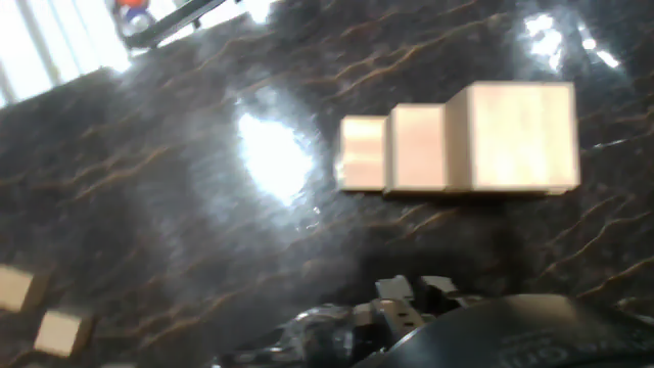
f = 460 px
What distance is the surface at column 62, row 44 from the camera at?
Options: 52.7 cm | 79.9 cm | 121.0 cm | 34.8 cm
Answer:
34.8 cm
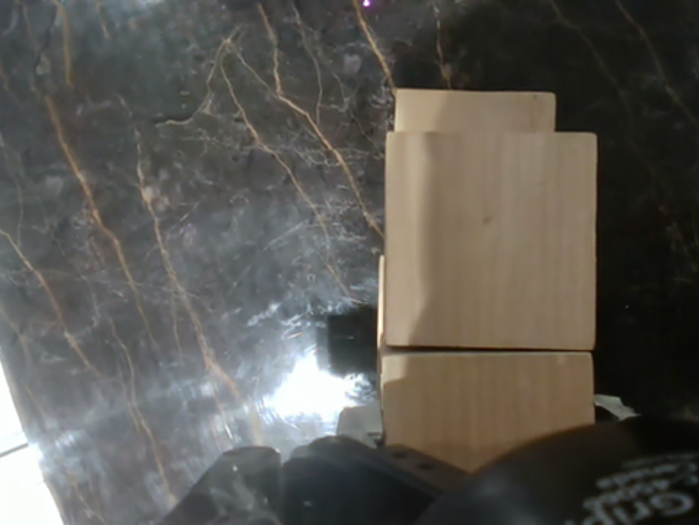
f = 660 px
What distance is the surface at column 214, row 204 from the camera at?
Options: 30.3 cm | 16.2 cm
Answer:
30.3 cm
